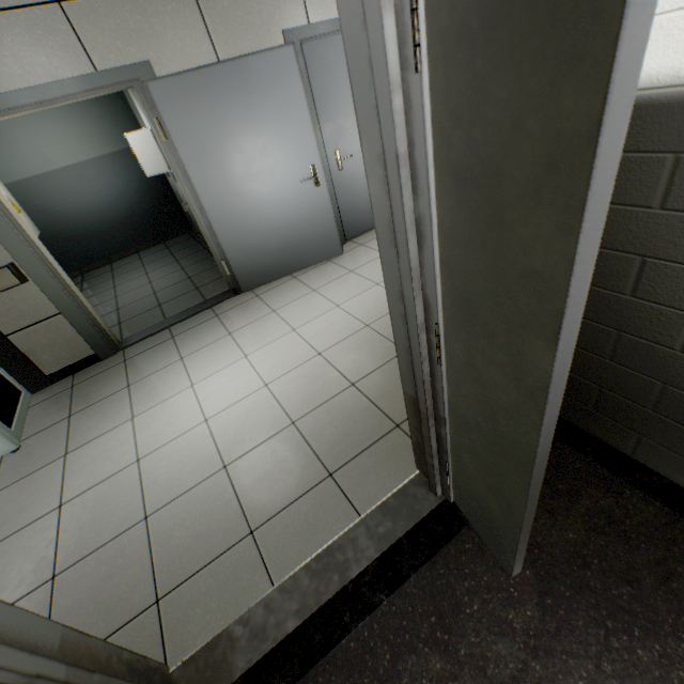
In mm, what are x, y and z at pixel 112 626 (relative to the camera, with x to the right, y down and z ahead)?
(-1070, 1330, 1597)

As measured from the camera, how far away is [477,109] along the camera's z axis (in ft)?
1.96

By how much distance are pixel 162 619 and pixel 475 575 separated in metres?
1.42

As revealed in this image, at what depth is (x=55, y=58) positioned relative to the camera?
256 cm

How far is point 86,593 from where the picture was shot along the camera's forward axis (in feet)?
5.72

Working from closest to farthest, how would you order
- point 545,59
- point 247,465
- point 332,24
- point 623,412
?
point 545,59 → point 623,412 → point 247,465 → point 332,24

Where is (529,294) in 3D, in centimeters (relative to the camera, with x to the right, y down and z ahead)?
(36, -9, 66)

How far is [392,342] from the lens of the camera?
2746 mm

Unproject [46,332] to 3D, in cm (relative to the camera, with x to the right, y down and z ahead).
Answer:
(-281, -9, 325)

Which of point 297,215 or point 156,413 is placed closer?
point 156,413

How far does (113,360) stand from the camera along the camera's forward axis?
354cm

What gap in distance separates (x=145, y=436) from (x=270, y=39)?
370cm

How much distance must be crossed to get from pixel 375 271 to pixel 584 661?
10.5ft

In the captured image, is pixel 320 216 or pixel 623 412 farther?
pixel 320 216

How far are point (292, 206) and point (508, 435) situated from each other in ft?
11.3

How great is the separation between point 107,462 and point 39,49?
305 centimetres

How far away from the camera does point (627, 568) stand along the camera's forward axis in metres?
1.34

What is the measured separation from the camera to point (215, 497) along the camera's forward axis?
2008 millimetres

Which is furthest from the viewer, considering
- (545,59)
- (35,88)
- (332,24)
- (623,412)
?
(332,24)

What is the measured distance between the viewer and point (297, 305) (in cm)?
357

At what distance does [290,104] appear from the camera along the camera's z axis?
326 centimetres

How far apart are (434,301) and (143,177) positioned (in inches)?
277

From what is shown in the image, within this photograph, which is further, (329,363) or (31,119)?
(31,119)
